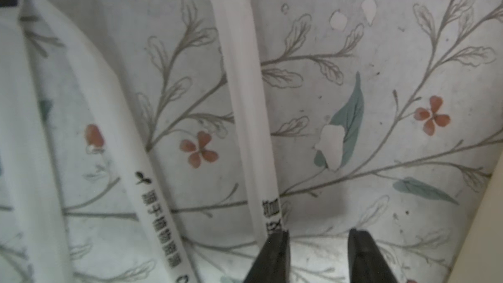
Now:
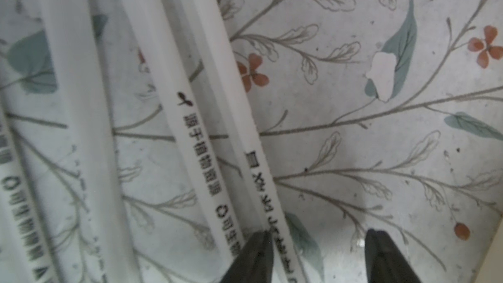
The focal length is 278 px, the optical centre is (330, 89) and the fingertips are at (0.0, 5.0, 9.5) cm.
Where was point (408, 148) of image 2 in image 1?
[358, 214]
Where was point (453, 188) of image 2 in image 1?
[403, 248]
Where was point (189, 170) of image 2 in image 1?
[151, 245]
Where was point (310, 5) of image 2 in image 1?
[258, 83]
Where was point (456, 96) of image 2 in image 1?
[403, 163]
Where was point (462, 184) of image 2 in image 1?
[412, 243]
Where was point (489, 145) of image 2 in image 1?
[437, 206]
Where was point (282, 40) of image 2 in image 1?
[231, 118]
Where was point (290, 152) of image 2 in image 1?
[241, 222]
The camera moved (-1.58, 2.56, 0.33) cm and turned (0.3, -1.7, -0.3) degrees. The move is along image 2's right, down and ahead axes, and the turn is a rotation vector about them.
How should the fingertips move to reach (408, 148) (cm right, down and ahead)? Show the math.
Match in image 1: (358, 214)
Lens distortion: small
With the camera's turn undone = (358, 214) rotated by (-0.3, 1.7, 0.3) degrees = (366, 216)
Parallax in y = 216 - 148 = 68 px
Pixels from centre = 216 - 89 = 127 px
Depth = (focal length × move down - pixels from centre × move ahead) / parallax = (278 × 2.56 - 127 × 0.33) / 68 = (711.68 - 41.91) / 68 = 669.77 / 68 = 9.8 cm
Right of the camera = (x - centre x) × depth / focal length = (408 - 330) × 9.8 / 278 = 2.7 cm
Down from the camera = (y - centre y) × depth / focal length = (148 - 89) × 9.8 / 278 = 2.1 cm
Offset = (right, down, depth) - fingertips = (2.7, 2.1, 9.8) - (0.0, 5.0, 9.5) = (2.7, -2.9, 0.3) cm
Between the fingers? no
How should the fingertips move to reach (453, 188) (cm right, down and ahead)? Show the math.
Match in image 1: (403, 248)
Lens distortion: small
With the camera's turn undone = (403, 248) rotated by (-0.3, 1.7, 0.3) degrees = (411, 252)
Parallax in y = 252 - 188 = 64 px
Pixels from centre = 252 - 89 = 163 px
Depth = (focal length × move down - pixels from centre × move ahead) / parallax = (278 × 2.56 - 163 × 0.33) / 64 = (711.68 - 53.79) / 64 = 657.89 / 64 = 10.3 cm
Right of the camera ≈ 4.6 cm
Down from the camera ≈ 3.5 cm
Offset = (right, down, depth) - fingertips = (4.6, 3.5, 10.3) - (0.0, 5.0, 9.5) = (4.6, -1.5, 0.8) cm
Between the fingers? maybe
